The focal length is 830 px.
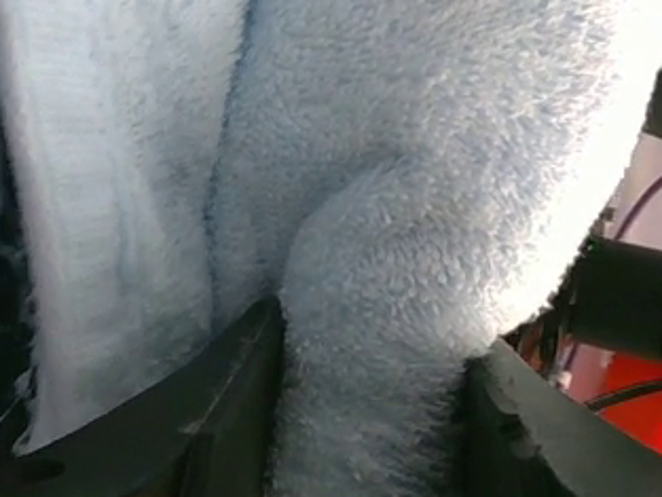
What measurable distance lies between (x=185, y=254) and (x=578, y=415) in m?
0.074

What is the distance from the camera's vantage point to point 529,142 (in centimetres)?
12.2

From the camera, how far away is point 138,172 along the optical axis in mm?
130

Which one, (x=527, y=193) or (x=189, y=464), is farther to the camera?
(x=527, y=193)

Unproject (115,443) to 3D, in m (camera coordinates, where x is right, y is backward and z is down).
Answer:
(-0.022, -0.085, 0.020)

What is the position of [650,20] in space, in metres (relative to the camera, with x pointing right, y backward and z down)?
(0.048, -0.121, -0.035)

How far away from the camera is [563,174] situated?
4.86 inches

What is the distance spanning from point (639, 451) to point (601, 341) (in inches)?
15.39

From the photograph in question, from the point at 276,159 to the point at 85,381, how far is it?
4.6 centimetres

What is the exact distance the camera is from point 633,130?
12.8 cm

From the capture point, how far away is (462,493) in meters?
0.126

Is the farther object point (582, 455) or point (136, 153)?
point (136, 153)

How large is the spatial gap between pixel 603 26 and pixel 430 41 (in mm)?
26

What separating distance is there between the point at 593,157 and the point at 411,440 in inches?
2.03

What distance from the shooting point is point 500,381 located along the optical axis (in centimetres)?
10.7

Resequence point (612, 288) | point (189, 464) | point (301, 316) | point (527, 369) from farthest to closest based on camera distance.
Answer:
1. point (612, 288)
2. point (301, 316)
3. point (527, 369)
4. point (189, 464)

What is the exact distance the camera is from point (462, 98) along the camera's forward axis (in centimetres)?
12.3

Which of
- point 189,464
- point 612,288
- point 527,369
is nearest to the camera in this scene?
point 189,464

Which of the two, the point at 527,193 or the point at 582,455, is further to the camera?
the point at 527,193

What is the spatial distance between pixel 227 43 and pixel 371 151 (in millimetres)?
30

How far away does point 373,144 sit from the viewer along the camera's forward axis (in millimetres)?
130

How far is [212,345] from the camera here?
120 millimetres

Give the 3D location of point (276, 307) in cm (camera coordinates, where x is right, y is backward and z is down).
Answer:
(-0.9, -13.8, 1.0)
